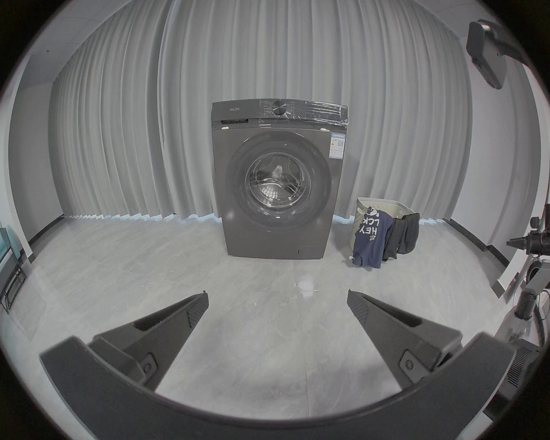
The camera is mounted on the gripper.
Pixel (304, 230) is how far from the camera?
Estimated at 79.3 cm.
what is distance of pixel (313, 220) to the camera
Depth: 75.3 cm.
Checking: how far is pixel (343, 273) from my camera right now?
Somewhere near 79.6 cm.
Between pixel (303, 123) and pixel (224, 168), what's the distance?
Around 39.8 cm.
